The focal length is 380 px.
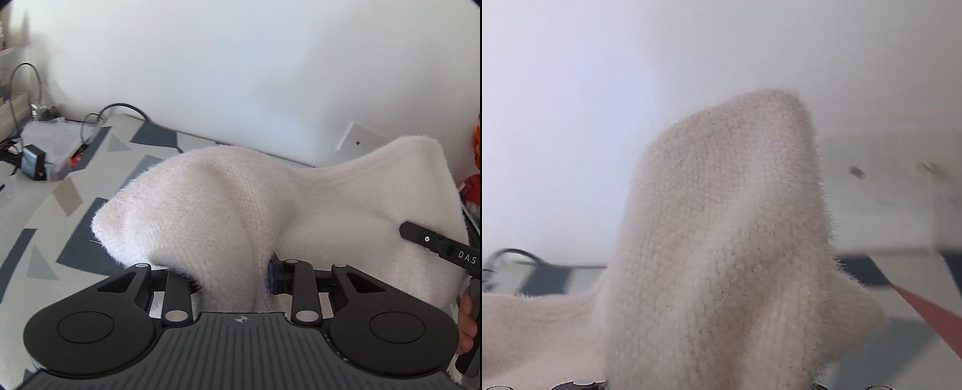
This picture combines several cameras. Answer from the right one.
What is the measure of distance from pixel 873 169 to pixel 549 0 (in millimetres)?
454

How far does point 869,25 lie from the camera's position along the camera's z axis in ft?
1.218

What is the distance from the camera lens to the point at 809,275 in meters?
0.085

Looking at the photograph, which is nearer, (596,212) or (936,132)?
(936,132)

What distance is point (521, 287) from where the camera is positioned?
0.572 metres

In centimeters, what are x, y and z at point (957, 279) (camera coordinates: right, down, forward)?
(28.1, 8.4, 39.3)

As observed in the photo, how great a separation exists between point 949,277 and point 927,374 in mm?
155

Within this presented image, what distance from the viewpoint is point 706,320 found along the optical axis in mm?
83

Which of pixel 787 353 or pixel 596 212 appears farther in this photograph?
pixel 596 212

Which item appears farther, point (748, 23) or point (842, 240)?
point (842, 240)

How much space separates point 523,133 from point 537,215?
0.444 ft

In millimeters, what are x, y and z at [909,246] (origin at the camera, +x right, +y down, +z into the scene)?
(237, 54, 450)

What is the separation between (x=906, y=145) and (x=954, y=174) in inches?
2.72

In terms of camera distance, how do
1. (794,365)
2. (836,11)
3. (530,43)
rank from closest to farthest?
1. (794,365)
2. (836,11)
3. (530,43)

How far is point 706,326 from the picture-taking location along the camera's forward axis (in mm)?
82

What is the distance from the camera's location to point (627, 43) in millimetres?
444

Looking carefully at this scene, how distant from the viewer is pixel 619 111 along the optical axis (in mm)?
481

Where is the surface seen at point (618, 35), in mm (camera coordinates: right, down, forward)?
(-121, -201, 442)

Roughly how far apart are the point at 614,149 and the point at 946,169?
1.359 ft

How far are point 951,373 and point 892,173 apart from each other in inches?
9.03

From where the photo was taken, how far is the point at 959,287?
1.248 feet

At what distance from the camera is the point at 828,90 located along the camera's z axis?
41.3 cm

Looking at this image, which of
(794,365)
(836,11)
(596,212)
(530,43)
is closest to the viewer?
(794,365)
